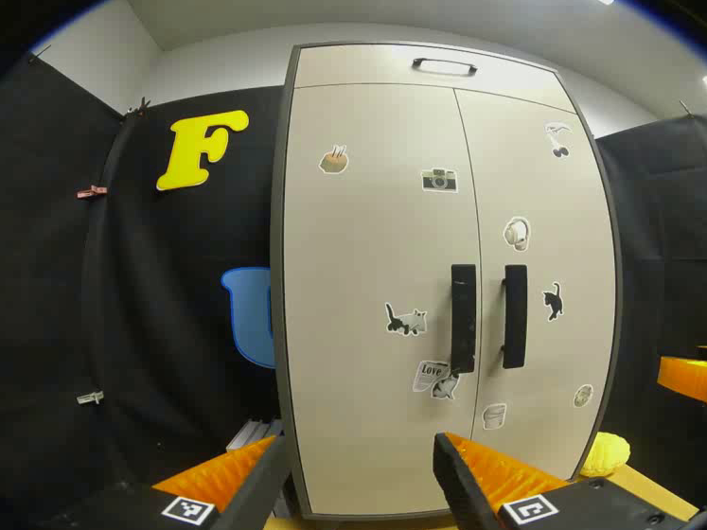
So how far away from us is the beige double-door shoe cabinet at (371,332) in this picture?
365 mm
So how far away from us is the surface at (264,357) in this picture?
747 mm
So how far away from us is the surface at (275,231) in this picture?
378 mm
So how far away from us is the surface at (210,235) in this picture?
779 mm
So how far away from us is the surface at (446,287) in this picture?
367 mm
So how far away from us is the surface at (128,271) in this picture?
717 mm
